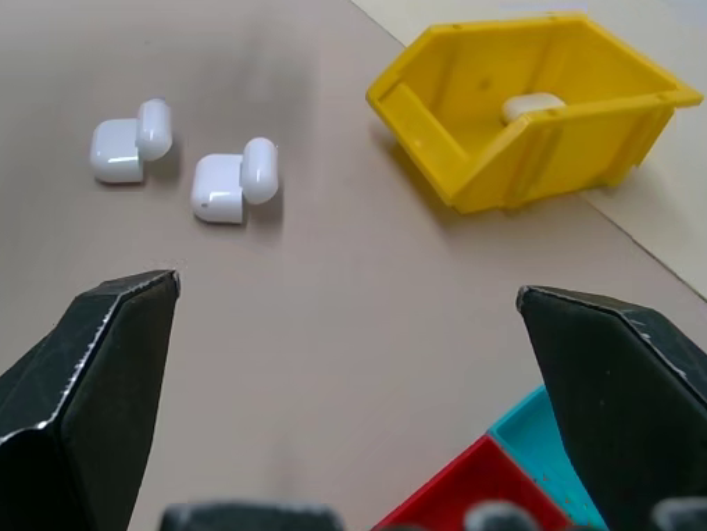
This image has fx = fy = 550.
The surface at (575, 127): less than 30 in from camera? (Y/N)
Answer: Y
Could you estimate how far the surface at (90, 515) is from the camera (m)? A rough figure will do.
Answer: It's roughly 0.06 m from the lens.
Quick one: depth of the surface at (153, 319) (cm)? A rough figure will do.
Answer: 8 cm.
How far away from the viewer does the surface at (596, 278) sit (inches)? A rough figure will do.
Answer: That's 13 in.
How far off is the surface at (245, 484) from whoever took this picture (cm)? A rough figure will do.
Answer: Around 22 cm.
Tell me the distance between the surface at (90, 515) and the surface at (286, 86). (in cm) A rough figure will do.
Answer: Just about 40 cm.
